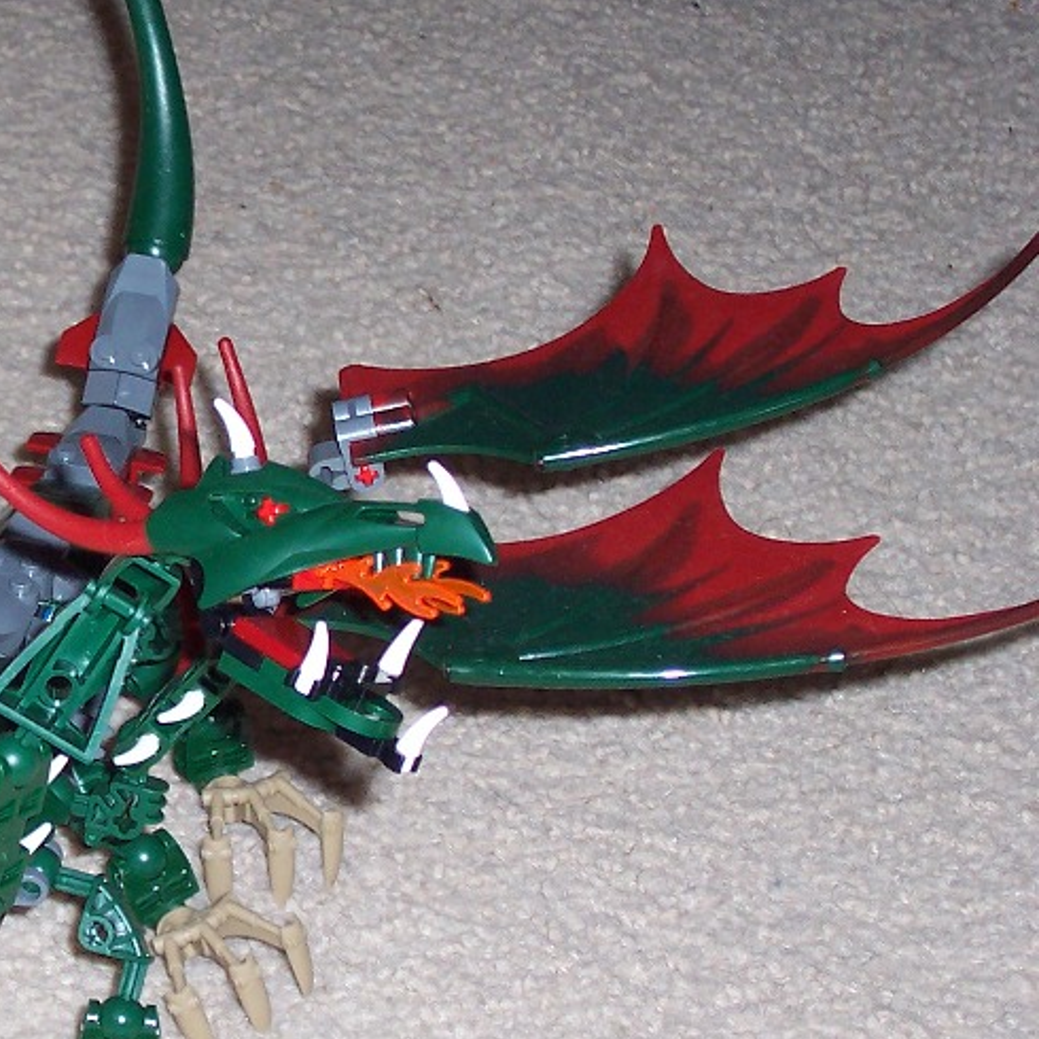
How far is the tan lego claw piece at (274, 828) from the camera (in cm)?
95.3
